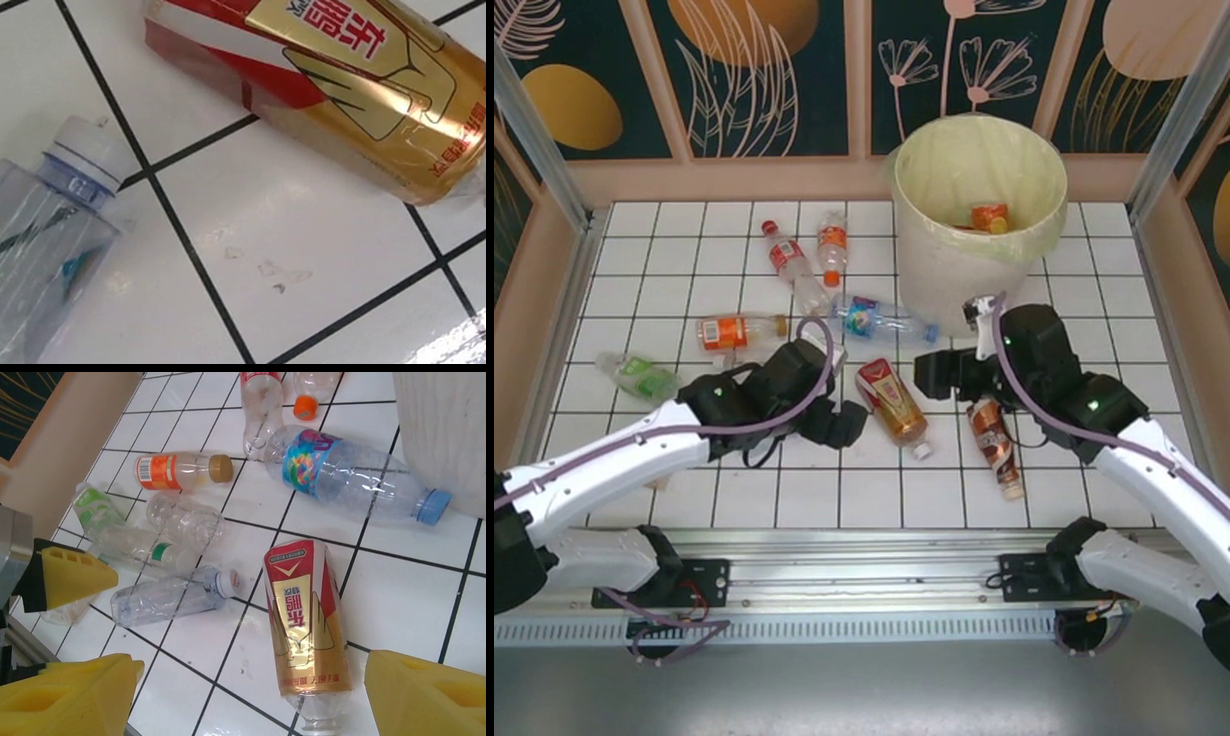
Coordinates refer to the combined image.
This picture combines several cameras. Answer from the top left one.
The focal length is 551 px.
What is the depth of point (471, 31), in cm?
27.7
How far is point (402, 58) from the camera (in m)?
0.199
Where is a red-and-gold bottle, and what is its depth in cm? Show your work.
Location: (343, 64)
Endpoints: (311, 146), (408, 7)
Apparent span = sqrt((408 - 311)^2 + (146 - 7)^2) = 169 px
True span ≈ 6.6 cm
Distance = focal length * true span / apparent span = 551 * 6.6 / 169 = 21.5 cm
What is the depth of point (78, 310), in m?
0.233
